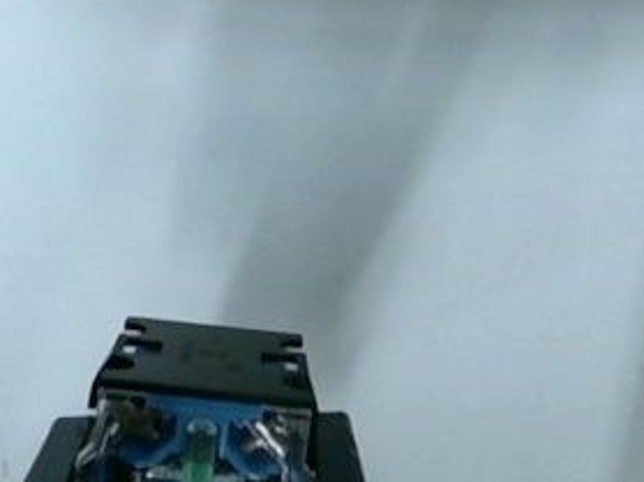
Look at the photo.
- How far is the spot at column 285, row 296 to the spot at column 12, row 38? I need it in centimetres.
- 9.5 centimetres
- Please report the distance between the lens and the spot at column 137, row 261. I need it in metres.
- 0.230 metres
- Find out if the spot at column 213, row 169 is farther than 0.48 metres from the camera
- no
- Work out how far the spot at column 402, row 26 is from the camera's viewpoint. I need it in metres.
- 0.202 metres
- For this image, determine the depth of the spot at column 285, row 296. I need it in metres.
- 0.236 metres
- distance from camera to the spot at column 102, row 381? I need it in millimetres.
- 141 millimetres
